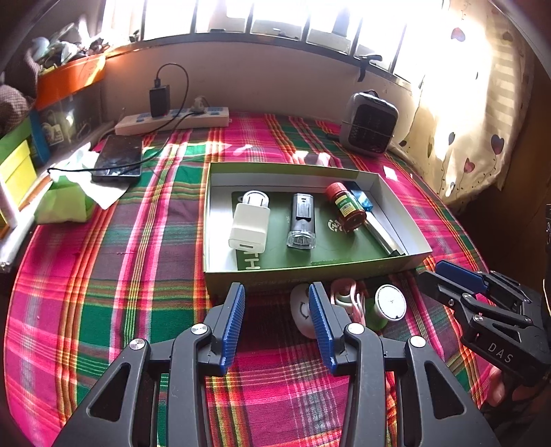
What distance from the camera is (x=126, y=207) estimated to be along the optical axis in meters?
0.210

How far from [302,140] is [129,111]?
47.6 cm

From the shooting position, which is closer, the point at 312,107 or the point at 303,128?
the point at 303,128

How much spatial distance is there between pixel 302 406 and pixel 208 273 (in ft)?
0.396

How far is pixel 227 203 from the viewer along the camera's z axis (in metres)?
0.238

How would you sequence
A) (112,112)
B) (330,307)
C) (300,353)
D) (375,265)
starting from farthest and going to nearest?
1. (112,112)
2. (375,265)
3. (300,353)
4. (330,307)

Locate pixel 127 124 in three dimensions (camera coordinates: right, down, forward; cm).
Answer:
(-31.0, -23.2, 32.4)

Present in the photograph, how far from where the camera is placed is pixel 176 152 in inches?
11.92

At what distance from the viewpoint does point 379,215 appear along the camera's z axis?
0.276 meters

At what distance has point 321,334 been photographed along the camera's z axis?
0.279 feet

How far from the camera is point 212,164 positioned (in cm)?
23.2

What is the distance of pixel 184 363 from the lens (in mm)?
58

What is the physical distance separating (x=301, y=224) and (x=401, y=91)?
2.053 feet

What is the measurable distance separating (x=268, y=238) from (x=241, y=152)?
6.94 inches

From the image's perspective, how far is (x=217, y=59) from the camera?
14.73 inches

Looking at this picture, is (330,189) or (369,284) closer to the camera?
(369,284)

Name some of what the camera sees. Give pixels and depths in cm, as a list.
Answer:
- white charger (248, 224): 19.0 cm
- green box (310, 271): 16.0 cm

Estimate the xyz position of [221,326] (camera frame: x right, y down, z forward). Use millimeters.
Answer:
(-23, 39, 82)
